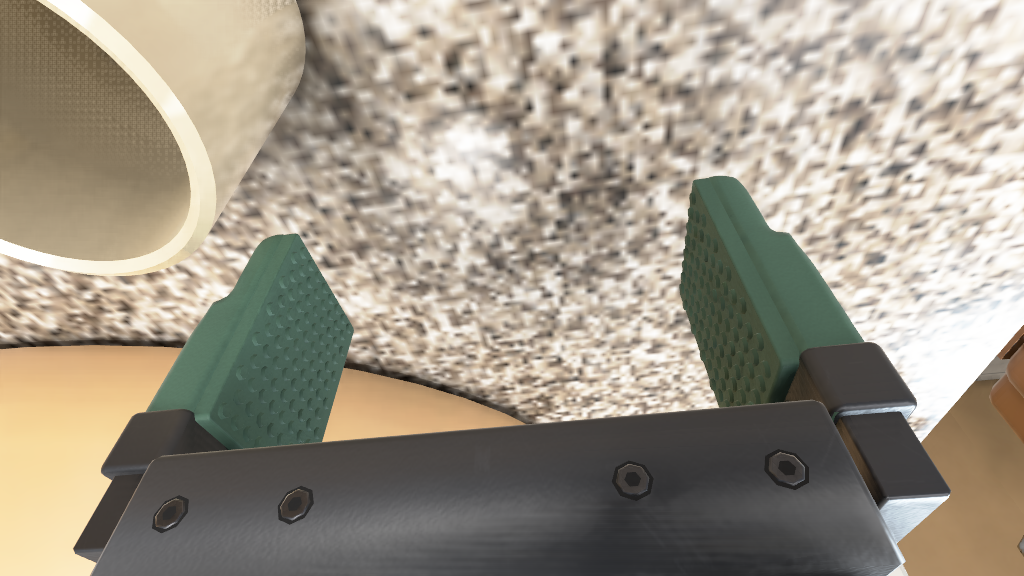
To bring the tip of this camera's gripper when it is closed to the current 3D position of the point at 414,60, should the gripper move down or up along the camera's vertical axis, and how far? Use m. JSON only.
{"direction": "up", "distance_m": 0.055}

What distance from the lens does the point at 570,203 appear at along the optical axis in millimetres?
166

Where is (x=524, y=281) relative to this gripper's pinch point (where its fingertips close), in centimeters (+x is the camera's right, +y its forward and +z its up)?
(0.8, 6.0, -0.4)

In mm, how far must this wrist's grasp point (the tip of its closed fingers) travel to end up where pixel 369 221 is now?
63

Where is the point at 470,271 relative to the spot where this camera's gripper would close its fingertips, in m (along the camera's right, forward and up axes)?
(-0.013, 0.056, 0.000)

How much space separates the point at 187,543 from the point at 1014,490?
223.4 centimetres

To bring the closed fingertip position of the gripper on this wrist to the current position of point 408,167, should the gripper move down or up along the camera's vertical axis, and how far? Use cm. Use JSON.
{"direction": "up", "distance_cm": 3.2}

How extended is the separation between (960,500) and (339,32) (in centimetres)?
212.3

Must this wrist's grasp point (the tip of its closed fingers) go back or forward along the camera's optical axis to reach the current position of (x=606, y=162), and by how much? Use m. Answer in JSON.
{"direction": "forward", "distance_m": 0.024}

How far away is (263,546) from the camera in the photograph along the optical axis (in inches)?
2.41

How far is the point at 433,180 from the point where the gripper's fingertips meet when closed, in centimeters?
4.6

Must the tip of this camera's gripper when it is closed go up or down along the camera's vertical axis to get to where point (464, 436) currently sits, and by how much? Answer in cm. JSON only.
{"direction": "down", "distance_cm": 2.7}

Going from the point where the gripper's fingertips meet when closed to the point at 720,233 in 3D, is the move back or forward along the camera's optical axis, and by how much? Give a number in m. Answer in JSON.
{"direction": "back", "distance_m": 0.033}

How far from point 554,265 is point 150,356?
0.172 metres

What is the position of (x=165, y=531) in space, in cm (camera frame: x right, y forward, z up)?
(-4.5, 6.5, -3.2)

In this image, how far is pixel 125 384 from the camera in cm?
20.0

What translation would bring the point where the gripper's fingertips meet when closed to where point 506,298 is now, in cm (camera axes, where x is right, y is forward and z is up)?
(0.1, 6.7, -1.1)

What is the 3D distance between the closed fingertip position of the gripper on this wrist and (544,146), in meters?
0.044

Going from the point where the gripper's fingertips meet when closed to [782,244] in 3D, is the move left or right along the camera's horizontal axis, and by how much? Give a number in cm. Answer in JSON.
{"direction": "right", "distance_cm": 5.4}

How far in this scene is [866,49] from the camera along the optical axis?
13.2 centimetres
